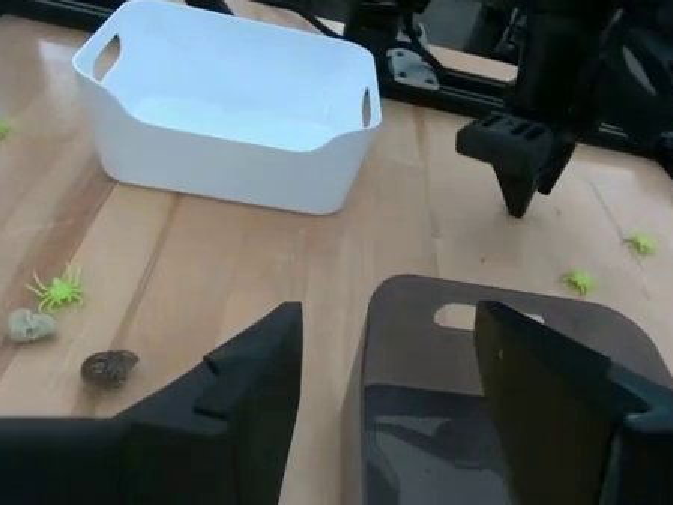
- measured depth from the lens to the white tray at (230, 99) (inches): 16.7
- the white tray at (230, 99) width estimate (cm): 18.2
